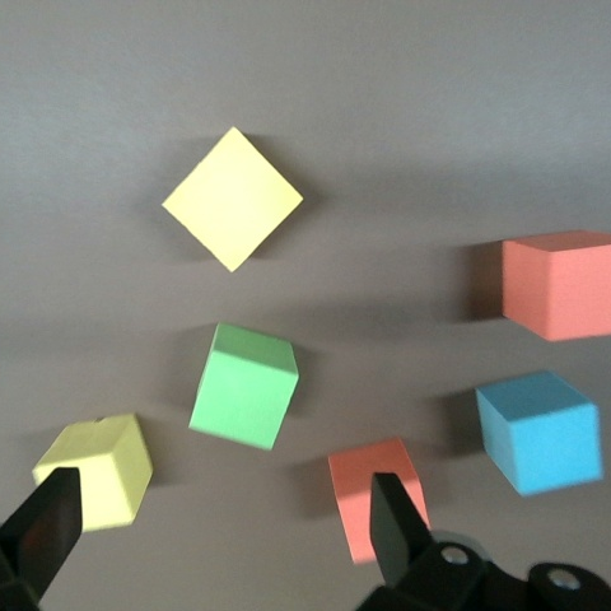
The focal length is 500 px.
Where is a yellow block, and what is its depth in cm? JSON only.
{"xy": [234, 197], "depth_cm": 29.9}
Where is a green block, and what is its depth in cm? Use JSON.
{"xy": [248, 381], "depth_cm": 33.3}
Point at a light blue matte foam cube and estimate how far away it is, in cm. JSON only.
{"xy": [540, 423], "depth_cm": 34.1}
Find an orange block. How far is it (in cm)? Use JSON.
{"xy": [353, 467], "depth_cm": 39.1}
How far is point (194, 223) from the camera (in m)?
0.304
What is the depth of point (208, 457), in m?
0.420
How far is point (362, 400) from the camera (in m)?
0.402
